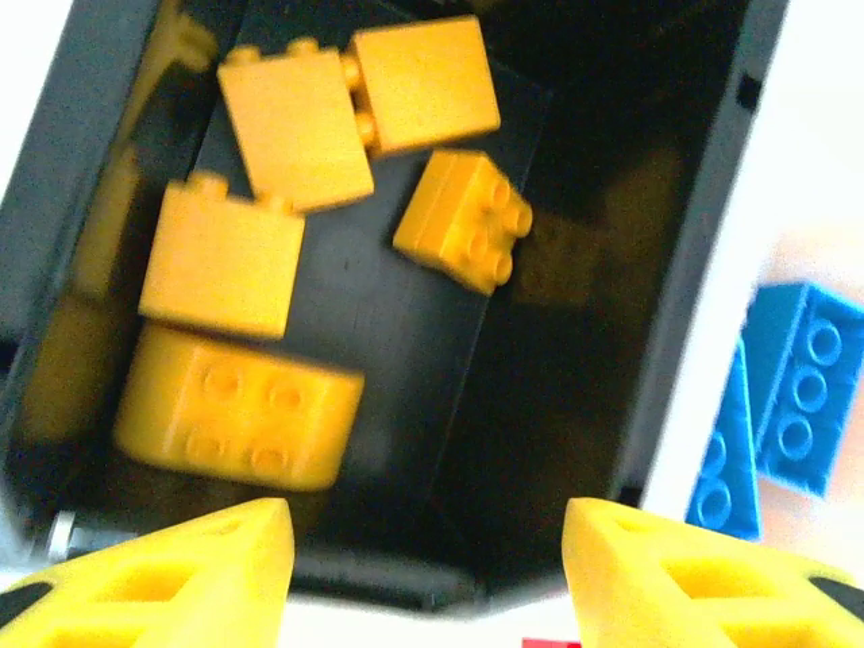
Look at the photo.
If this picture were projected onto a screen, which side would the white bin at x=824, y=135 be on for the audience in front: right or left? Right.
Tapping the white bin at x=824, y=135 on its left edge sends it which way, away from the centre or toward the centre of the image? Away from the centre.
